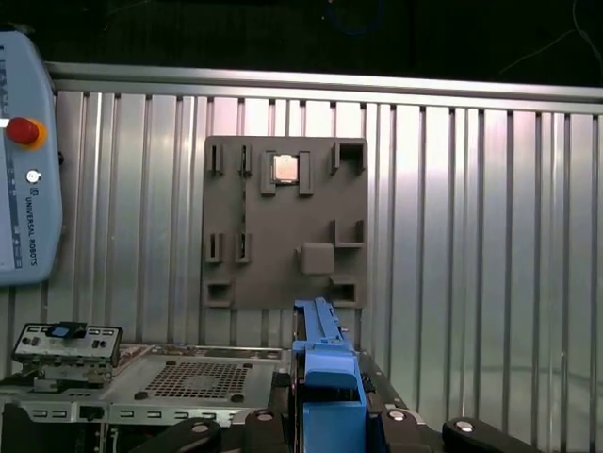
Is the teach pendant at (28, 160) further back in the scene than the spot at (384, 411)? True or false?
True.
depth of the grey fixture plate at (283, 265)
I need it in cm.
Approximately 46.6 centimetres.
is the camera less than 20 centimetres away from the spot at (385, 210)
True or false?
False.
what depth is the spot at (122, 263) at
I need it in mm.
Approximately 467 millimetres.
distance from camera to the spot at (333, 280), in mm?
Approximately 441 millimetres.
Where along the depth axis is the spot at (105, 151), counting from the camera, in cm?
Approximately 47.0 centimetres.
